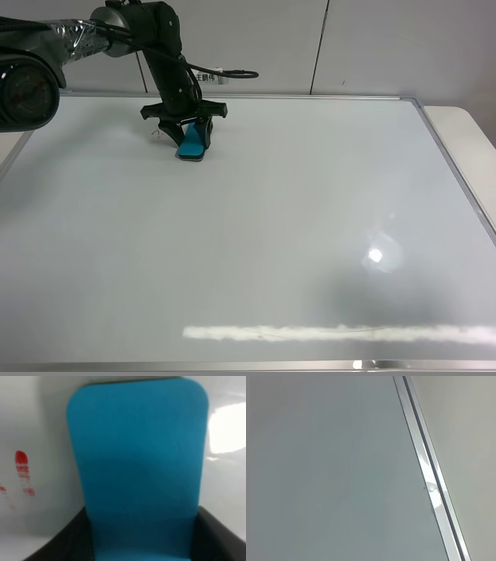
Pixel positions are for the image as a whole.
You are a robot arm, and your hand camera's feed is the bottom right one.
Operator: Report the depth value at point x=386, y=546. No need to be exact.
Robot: 16 in.
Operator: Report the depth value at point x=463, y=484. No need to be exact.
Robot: 17 in.
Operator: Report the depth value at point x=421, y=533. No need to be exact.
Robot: 16 in.
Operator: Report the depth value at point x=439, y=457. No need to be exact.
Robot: 18 in.
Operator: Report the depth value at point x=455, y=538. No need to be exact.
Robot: 16 in.
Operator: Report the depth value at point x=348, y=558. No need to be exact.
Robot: 15 in.
